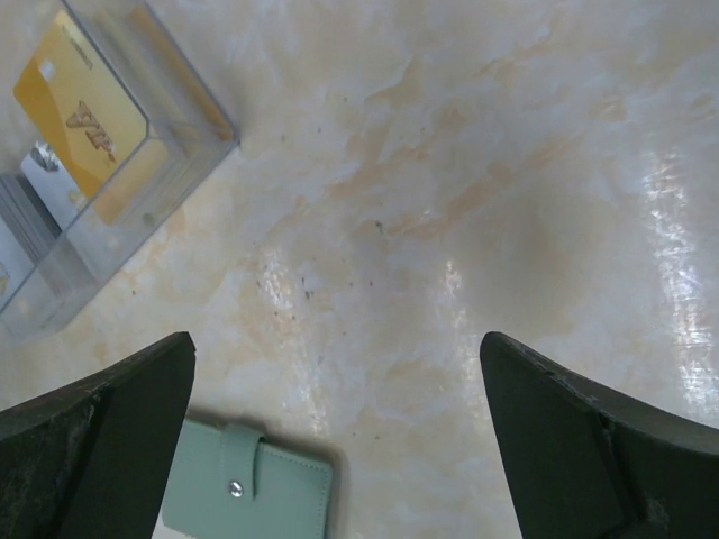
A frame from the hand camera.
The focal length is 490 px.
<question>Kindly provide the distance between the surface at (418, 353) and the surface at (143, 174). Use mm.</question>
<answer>~151 mm.</answer>
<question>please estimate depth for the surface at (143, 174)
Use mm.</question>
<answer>~217 mm.</answer>
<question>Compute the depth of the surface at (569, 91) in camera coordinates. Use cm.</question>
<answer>~18.9 cm.</answer>
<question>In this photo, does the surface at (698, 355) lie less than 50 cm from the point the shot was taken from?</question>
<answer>Yes.</answer>
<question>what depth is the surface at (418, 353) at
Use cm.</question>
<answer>~23.1 cm.</answer>
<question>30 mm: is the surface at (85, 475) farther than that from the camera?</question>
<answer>Yes.</answer>
